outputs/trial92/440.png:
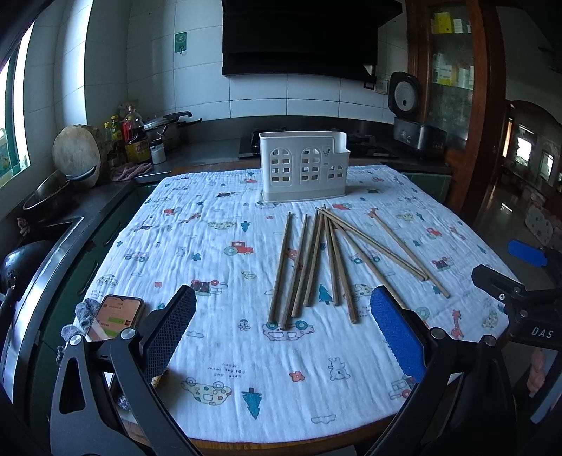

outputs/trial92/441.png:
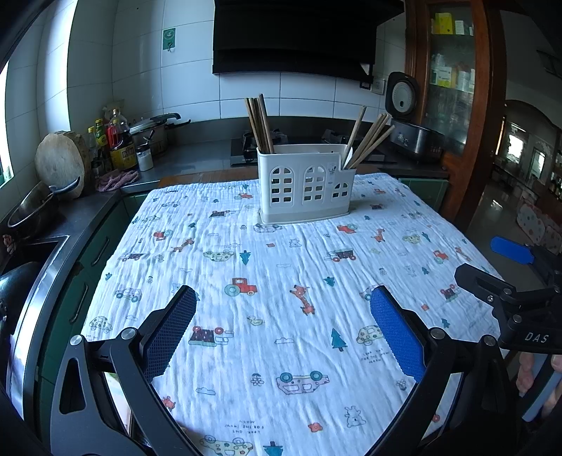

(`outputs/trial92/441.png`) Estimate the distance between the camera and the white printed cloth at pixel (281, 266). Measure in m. Approx. 0.332 metres.
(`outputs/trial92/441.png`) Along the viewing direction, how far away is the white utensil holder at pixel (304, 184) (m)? Approx. 0.391 metres.
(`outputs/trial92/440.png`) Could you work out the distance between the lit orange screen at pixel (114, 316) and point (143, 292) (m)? Approx. 0.058 metres.
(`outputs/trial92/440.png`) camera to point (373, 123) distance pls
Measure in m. Approx. 1.218 metres.
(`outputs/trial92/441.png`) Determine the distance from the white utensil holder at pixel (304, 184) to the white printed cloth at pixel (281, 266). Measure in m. Approx. 0.156 metres.
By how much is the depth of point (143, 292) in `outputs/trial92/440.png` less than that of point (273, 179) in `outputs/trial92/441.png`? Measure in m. 0.128 metres.
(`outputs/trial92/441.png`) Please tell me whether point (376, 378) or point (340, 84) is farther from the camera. Point (340, 84).
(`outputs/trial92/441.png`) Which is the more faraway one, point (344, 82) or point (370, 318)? Point (344, 82).
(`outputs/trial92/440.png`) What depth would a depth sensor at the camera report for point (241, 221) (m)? Approx. 0.396 metres.
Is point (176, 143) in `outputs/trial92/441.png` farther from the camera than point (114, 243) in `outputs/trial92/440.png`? Yes.
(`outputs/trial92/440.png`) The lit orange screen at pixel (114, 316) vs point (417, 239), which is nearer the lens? The lit orange screen at pixel (114, 316).
